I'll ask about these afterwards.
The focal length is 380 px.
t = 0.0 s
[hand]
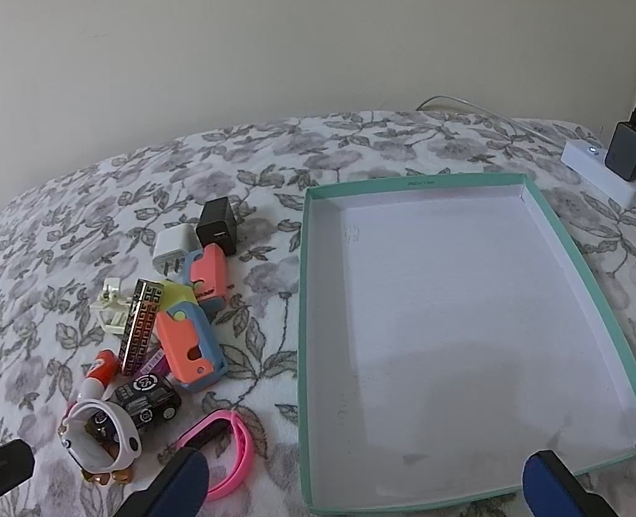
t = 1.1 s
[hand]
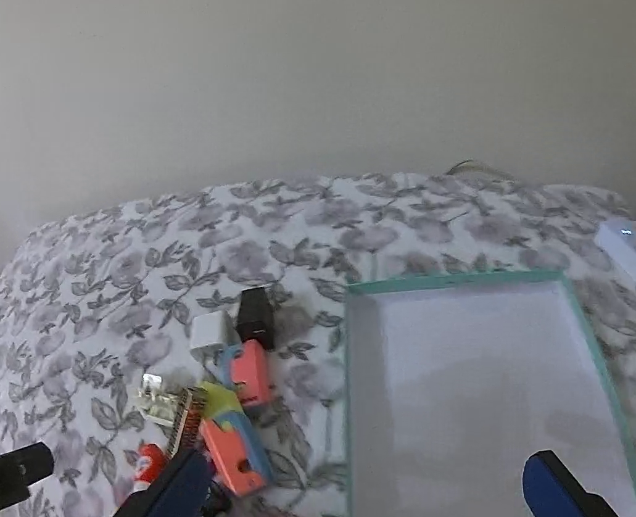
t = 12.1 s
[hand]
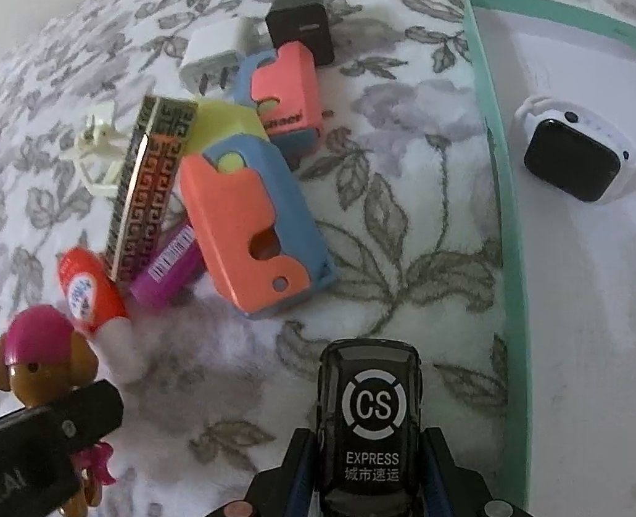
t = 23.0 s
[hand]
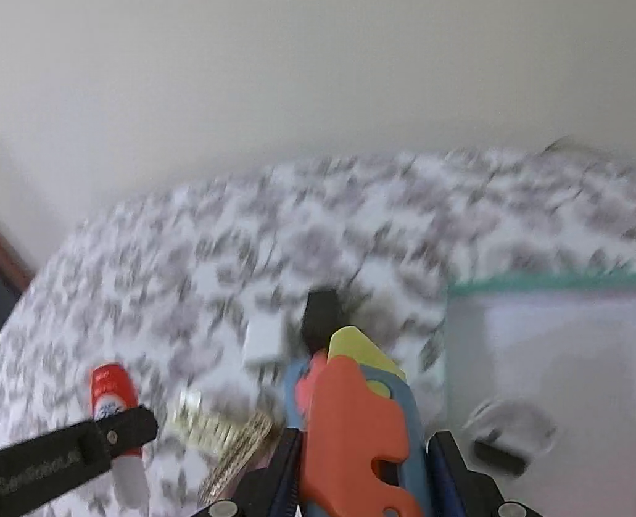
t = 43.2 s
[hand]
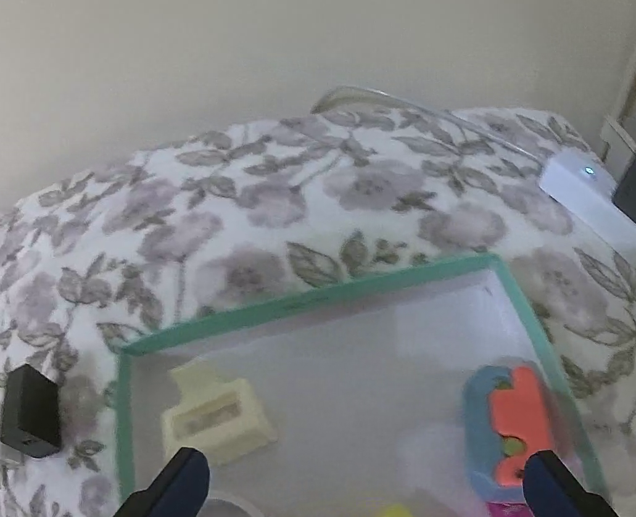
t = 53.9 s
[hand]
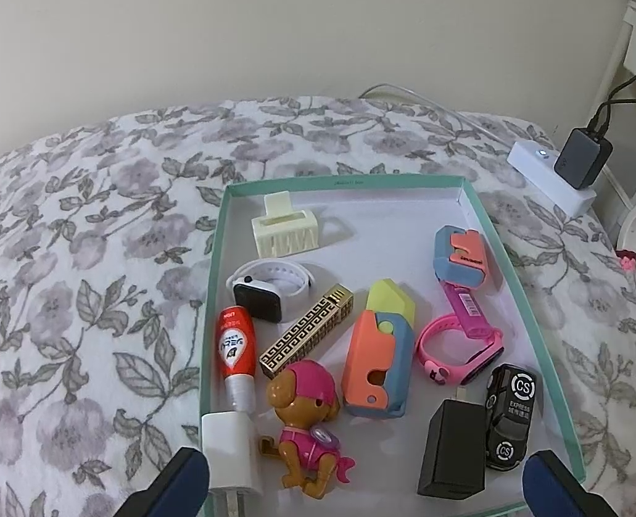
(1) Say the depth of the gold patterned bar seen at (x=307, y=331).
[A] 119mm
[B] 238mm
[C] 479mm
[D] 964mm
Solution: [B] 238mm
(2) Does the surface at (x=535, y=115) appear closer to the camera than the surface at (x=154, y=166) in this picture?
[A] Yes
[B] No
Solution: [B] No
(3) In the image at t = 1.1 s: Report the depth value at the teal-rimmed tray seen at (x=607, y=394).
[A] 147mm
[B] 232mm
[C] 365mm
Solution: [B] 232mm
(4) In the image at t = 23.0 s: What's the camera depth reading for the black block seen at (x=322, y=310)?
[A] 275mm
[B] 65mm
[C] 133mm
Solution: [A] 275mm
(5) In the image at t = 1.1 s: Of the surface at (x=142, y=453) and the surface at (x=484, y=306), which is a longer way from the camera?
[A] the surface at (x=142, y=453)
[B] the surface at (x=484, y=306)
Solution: [B] the surface at (x=484, y=306)
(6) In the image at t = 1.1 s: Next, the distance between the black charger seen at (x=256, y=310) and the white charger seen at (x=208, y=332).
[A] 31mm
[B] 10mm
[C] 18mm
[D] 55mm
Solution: [D] 55mm
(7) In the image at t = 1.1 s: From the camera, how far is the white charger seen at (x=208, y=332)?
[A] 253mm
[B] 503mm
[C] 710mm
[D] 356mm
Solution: [D] 356mm
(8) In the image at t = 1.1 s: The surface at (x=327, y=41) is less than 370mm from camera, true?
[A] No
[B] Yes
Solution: [A] No
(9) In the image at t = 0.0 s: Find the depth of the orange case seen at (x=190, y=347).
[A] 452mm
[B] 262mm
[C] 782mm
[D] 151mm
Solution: [B] 262mm
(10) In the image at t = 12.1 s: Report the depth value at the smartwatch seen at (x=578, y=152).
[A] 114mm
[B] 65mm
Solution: [A] 114mm
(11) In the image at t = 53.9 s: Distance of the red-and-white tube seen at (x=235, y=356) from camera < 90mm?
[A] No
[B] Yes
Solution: [A] No
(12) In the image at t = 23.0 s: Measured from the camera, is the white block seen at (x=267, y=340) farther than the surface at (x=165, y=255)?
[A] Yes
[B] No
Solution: [B] No
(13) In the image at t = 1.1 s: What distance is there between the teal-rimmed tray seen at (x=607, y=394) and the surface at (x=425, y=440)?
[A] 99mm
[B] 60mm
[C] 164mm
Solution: [C] 164mm
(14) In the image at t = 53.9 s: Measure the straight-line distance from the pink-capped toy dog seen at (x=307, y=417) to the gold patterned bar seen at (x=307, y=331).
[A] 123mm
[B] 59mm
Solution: [B] 59mm
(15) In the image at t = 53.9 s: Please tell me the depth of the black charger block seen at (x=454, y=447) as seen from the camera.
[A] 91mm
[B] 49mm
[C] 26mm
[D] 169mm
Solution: [D] 169mm
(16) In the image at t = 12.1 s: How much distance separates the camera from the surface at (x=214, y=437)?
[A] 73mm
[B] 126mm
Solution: [B] 126mm
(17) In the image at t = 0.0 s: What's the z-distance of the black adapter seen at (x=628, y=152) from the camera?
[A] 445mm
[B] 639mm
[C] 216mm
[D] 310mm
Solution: [D] 310mm
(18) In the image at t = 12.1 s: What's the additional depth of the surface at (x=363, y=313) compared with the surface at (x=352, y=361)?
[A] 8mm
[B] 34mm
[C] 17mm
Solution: [B] 34mm
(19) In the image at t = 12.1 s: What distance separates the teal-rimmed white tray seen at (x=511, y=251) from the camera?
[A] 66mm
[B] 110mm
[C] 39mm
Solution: [B] 110mm
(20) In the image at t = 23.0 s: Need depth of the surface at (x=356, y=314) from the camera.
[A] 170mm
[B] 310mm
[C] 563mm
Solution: [B] 310mm
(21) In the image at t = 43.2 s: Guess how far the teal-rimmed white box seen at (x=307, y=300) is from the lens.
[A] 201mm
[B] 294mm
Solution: [A] 201mm
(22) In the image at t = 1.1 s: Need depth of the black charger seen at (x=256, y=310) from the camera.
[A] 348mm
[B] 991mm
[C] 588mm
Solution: [A] 348mm
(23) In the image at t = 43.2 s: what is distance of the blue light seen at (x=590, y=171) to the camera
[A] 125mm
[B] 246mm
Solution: [B] 246mm
